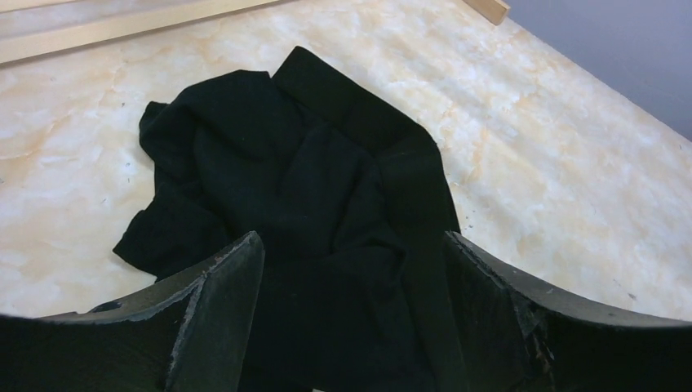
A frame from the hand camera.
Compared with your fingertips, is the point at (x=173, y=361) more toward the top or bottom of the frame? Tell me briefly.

The point at (x=173, y=361) is nearer the bottom of the frame than the fingertips.

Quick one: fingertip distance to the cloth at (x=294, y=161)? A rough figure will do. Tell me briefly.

My estimate: 10 centimetres.

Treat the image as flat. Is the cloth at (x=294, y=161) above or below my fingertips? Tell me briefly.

In the image, the cloth at (x=294, y=161) is above the fingertips.

